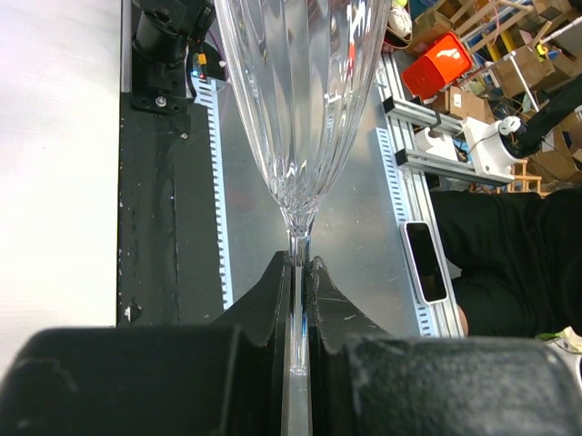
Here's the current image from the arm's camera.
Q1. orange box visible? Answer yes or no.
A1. yes

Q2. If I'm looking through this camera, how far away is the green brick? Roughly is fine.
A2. I can't spot any green brick.

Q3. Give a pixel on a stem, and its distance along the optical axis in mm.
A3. (297, 272), 122 mm

